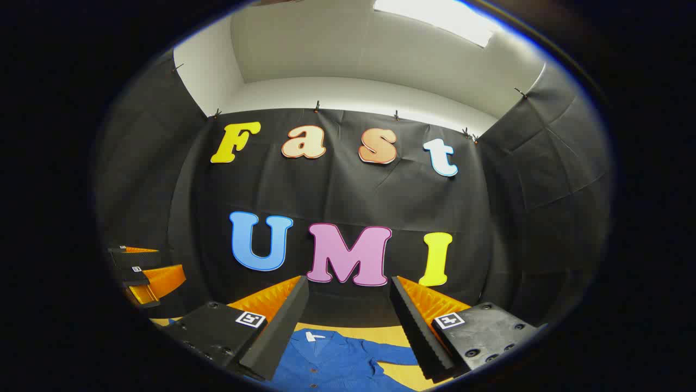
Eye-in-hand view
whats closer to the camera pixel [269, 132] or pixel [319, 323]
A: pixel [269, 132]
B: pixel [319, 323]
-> B
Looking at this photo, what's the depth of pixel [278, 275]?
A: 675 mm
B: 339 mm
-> A
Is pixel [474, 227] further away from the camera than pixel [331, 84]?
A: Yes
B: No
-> B
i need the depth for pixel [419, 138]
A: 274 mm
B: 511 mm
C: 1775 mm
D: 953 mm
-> D
